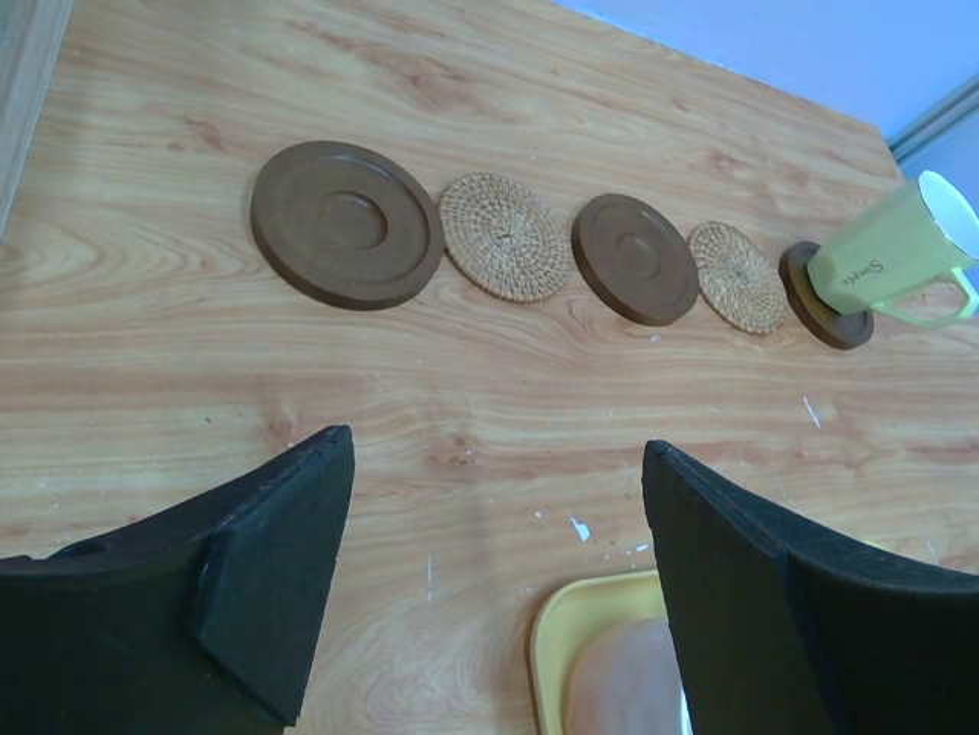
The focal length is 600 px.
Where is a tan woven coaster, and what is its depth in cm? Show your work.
Location: (508, 244)
Edges: (451, 185), (556, 290)
Size in the image = sqrt((556 - 451)^2 + (290 - 185)^2) = 148 px
Actual size ≈ 9.7 cm
Depth = focal length * actual size / size in the image = 600 * 9.7 / 148 = 39.3 cm
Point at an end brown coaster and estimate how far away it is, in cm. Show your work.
Location: (845, 333)
Edges: (785, 253), (858, 345)
Size in the image = sqrt((858 - 785)^2 + (345 - 253)^2) = 117 px
Actual size ≈ 10.5 cm
Depth = focal length * actual size / size in the image = 600 * 10.5 / 117 = 53.8 cm
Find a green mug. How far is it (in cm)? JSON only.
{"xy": [915, 241], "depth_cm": 45.0}
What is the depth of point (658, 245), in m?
0.458
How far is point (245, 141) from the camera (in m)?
0.341
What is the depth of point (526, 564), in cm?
31.1
